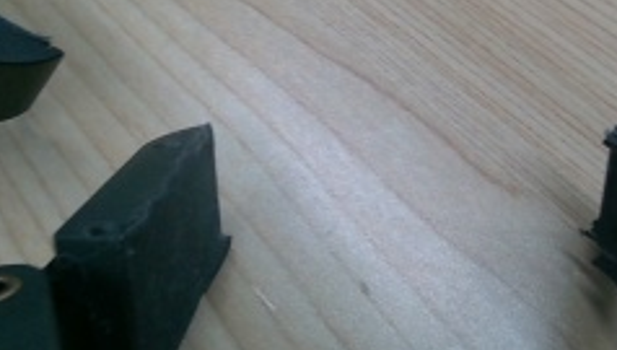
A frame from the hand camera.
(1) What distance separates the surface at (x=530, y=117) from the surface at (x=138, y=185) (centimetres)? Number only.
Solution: 7.8
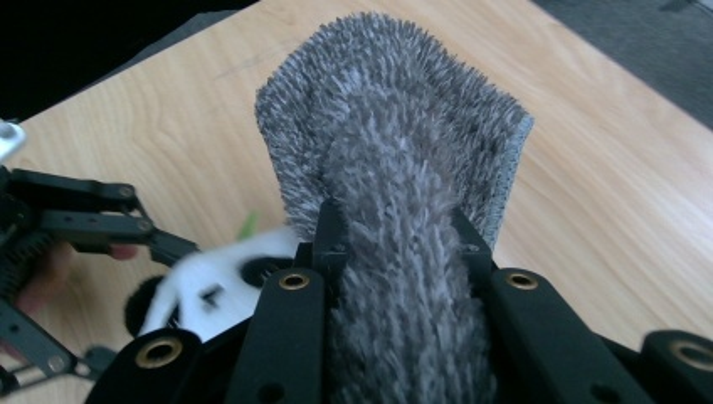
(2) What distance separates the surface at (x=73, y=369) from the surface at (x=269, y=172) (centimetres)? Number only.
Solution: 17.6
